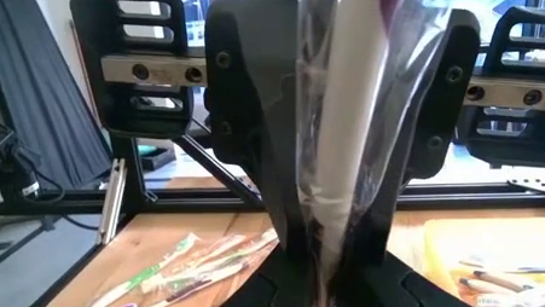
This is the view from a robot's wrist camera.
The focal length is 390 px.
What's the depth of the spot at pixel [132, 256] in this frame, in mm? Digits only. 587
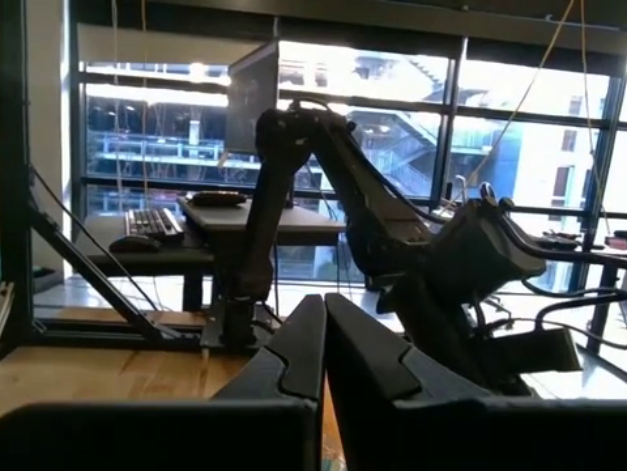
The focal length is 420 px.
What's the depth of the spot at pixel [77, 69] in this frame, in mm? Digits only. 3228
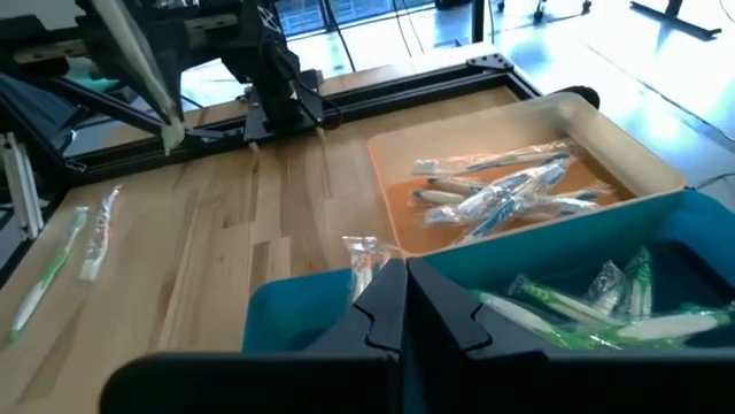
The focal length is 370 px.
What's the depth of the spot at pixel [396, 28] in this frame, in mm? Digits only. 3148
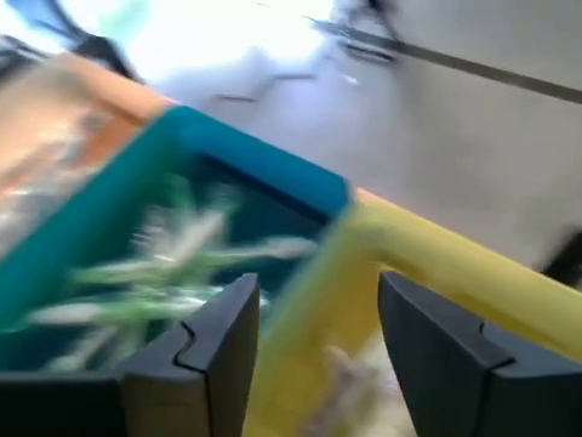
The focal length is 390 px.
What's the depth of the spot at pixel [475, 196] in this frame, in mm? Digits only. 1289
